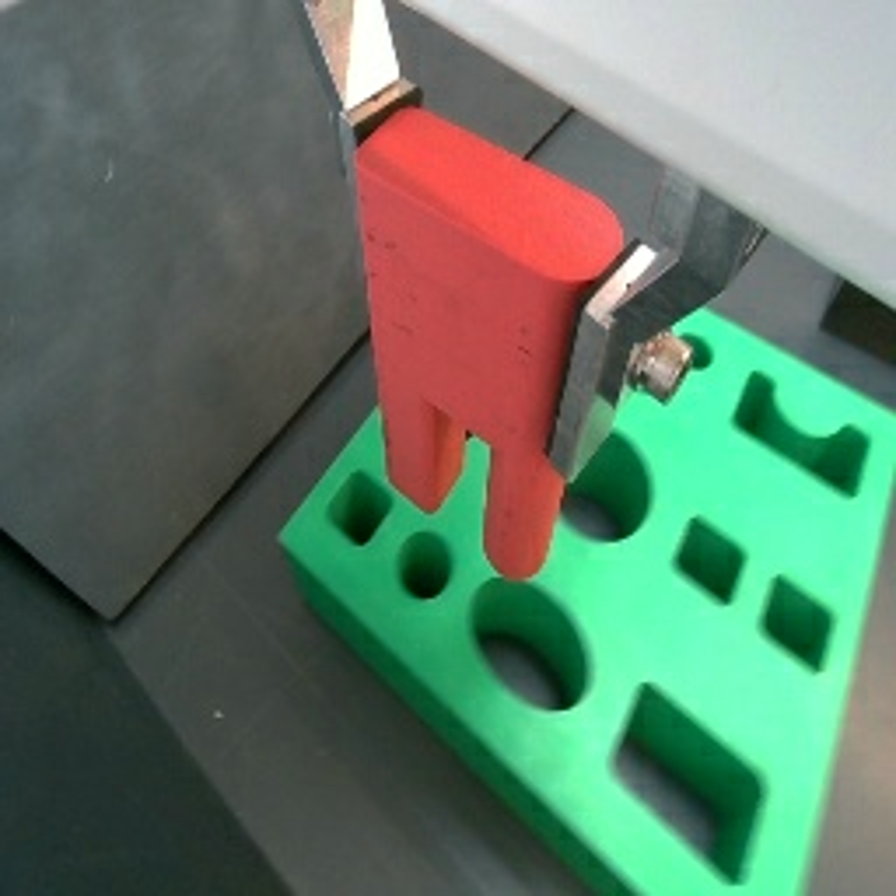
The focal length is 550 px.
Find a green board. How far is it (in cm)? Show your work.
Position in the image: (698, 652)
Endpoints: (287, 522), (858, 647)
Span in the image = √((858 - 287)² + (647 - 522)²) = 585 px
Physical span ≈ 25.8 cm
Distance = focal length · physical span / span in the image = 550 · 25.8 / 585 = 24.3 cm
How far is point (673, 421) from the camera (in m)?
0.288
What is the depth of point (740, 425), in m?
0.326
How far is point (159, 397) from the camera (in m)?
0.302
